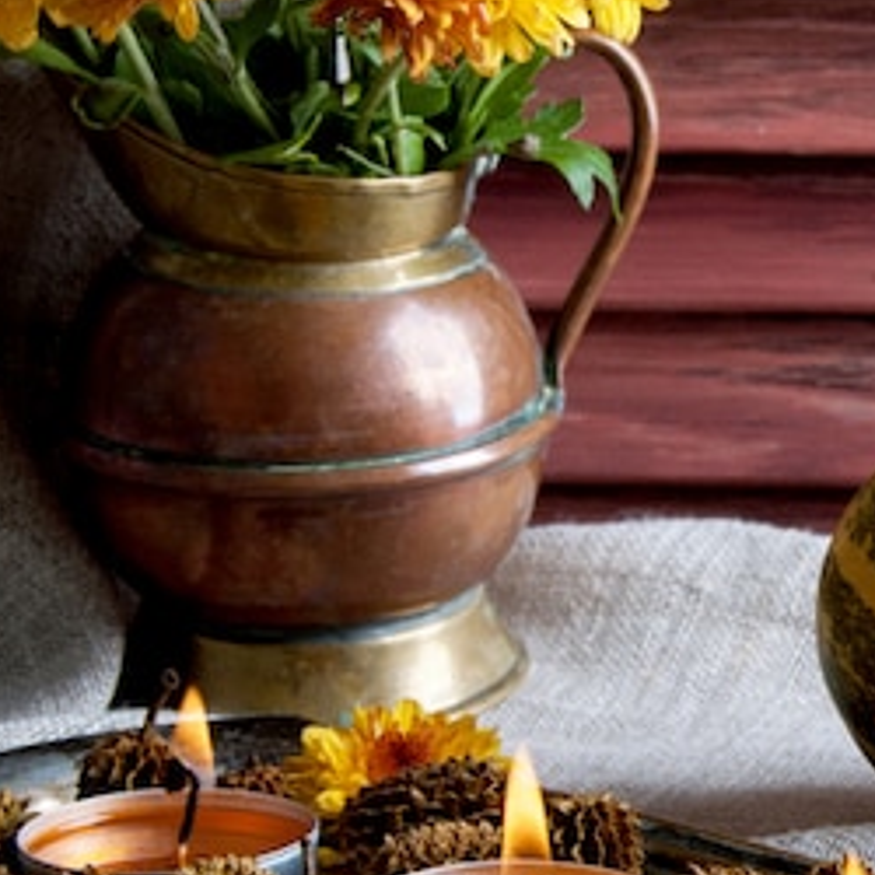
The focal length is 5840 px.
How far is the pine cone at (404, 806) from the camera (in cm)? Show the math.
Edge pixels: (326, 825), (505, 781)
True span ≈ 2.5 cm
Apparent span = √((505 - 326)² + (825 - 781)²) = 184 px
Distance from the camera = focal length · true span / apparent span = 5840 · 2.5 / 184 = 79.3 cm
